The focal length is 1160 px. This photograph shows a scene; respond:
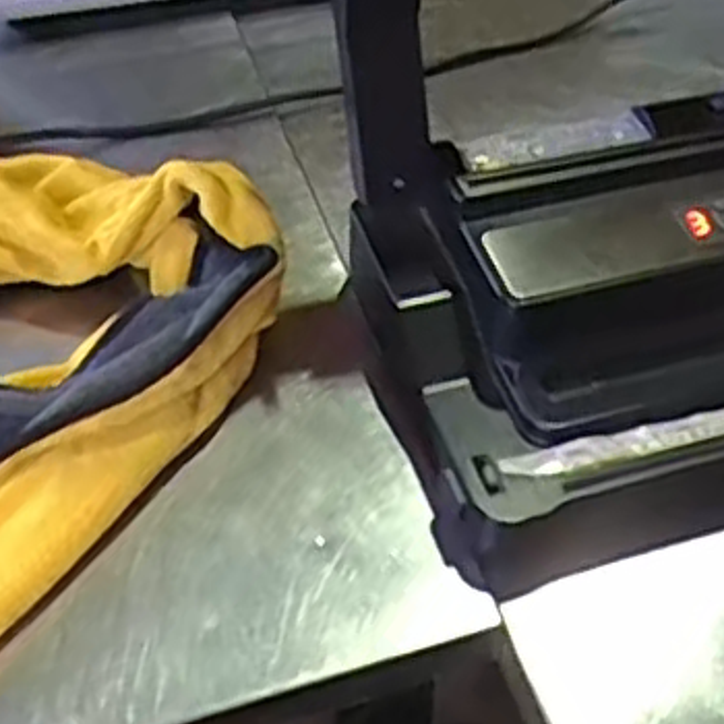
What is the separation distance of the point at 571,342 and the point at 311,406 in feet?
0.428

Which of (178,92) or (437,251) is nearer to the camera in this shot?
(437,251)

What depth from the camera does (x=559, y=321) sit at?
517mm

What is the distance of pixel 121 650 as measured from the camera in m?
0.473

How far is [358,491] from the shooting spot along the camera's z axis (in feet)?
1.726

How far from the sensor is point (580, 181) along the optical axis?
54.8 cm

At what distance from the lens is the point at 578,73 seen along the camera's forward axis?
2.469ft

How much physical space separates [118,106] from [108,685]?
1.387ft

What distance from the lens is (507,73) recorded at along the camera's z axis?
0.748 metres

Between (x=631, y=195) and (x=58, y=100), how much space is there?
401mm

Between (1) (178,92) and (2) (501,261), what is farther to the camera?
(1) (178,92)

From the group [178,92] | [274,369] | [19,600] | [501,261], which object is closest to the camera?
[19,600]

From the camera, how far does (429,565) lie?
0.499 metres

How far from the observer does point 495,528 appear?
19.04 inches

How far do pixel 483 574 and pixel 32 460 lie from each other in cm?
20.1

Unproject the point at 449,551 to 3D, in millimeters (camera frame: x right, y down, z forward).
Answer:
(39, 83, 503)

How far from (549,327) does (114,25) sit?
0.440 meters

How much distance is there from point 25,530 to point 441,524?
0.177 metres

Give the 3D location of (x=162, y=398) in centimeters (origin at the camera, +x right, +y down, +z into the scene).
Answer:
(-8.8, 1.6, 51.7)

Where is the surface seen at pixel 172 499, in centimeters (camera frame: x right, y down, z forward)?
(-8.5, 6.2, 52.5)

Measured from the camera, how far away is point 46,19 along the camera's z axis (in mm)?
804

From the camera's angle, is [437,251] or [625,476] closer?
[625,476]

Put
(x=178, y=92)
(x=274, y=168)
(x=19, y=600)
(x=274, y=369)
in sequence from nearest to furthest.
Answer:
(x=19, y=600)
(x=274, y=369)
(x=274, y=168)
(x=178, y=92)
